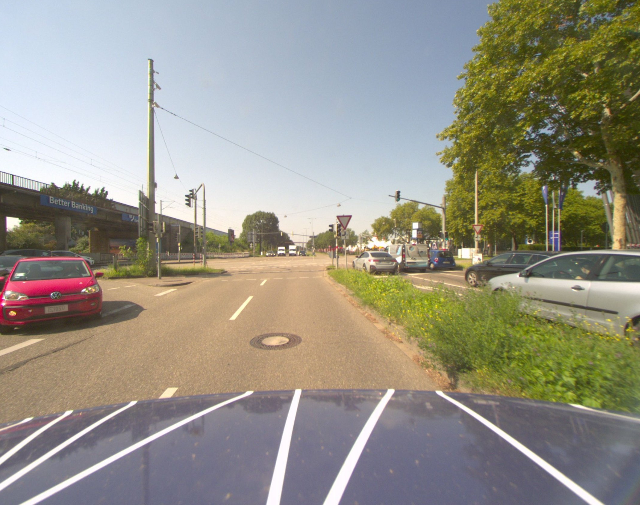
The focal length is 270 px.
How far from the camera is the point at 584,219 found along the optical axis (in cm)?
6925

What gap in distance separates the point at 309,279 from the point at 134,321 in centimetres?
946

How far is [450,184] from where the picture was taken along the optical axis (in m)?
49.9

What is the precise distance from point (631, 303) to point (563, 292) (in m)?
0.89

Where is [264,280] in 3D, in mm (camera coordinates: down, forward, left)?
(1505, 14538, 3087)

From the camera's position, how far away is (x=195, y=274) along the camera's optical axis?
16751mm

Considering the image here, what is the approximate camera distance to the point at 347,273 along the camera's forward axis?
1288 cm

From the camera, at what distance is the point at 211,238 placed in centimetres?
5384

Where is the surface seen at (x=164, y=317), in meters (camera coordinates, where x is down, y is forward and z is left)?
(1.65, 6.65, 3.98)

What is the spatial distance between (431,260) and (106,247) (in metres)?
46.3

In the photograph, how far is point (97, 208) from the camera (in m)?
28.3

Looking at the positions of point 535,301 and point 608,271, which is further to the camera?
point 535,301

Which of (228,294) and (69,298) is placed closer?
(69,298)

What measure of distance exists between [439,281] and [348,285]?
6.60 m

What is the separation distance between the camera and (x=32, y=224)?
131ft

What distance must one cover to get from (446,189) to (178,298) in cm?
4806

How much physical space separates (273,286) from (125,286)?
23.3 ft

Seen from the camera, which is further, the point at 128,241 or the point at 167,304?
the point at 128,241

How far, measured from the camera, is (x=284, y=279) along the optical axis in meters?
14.6

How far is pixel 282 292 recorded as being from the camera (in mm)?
10438

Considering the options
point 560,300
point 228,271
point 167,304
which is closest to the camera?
point 560,300

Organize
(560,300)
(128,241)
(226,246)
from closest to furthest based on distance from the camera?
1. (560,300)
2. (128,241)
3. (226,246)

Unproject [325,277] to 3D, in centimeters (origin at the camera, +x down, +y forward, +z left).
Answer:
(144, 1563, -20)
